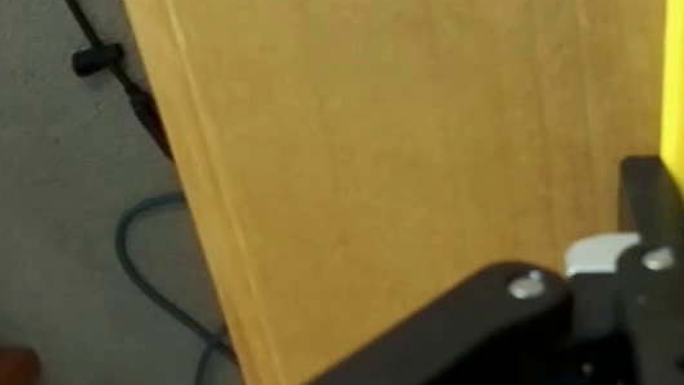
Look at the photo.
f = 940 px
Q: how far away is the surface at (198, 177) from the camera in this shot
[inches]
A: 7.8 in
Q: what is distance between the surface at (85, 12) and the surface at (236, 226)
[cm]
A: 93.7 cm
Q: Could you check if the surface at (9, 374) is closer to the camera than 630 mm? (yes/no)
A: no
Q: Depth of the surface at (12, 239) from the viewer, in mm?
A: 1237 mm
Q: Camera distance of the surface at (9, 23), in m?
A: 1.109 m
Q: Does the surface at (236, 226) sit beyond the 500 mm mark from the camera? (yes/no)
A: no
